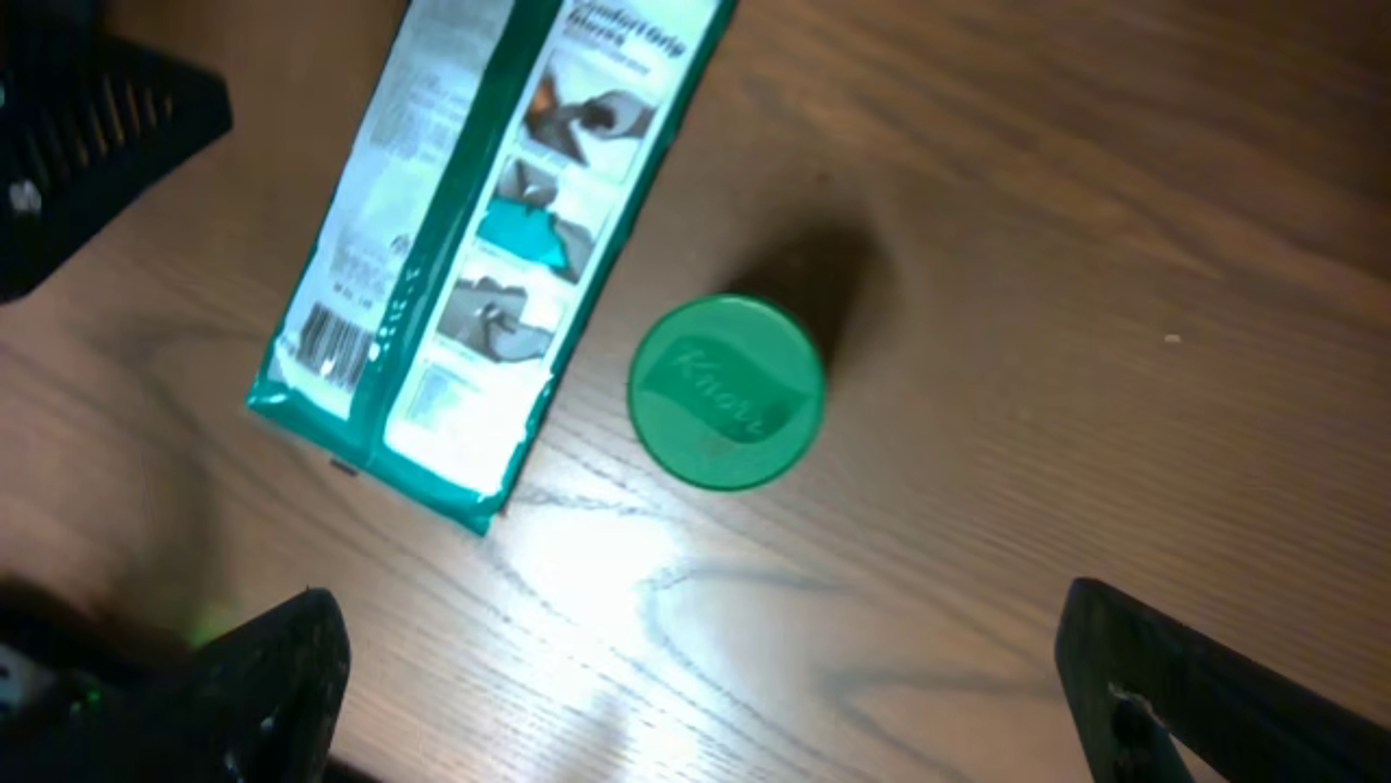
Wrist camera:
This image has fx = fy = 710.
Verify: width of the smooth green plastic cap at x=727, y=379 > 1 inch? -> Yes.
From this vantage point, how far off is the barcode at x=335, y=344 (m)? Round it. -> 0.33 meters, roughly.
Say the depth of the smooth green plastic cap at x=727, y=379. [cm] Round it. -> It's 23 centimeters away.
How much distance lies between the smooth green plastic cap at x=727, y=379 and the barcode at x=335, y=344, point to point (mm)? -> I'd say 203 millimeters.
